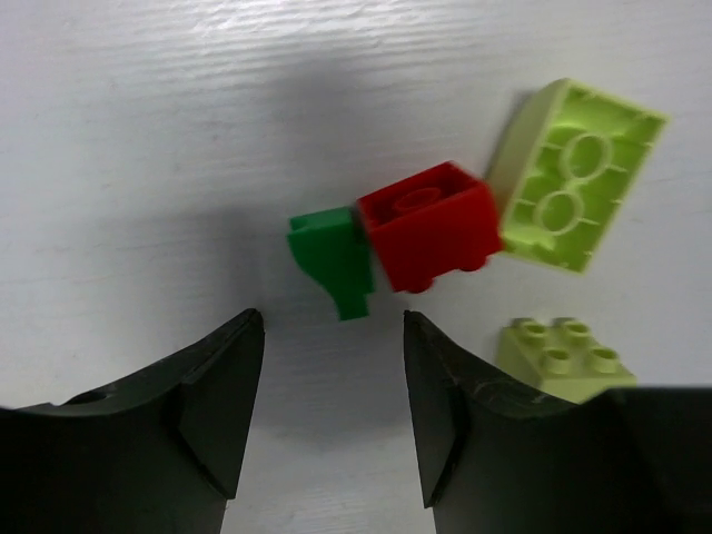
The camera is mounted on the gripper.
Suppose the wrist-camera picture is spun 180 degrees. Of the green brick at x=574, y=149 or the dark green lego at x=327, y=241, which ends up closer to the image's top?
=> The dark green lego
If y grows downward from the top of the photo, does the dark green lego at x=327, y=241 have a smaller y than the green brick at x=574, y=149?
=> No
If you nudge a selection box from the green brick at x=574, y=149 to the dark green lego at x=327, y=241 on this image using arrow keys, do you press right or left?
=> Left
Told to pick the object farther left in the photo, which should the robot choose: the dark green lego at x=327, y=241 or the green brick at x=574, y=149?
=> The dark green lego
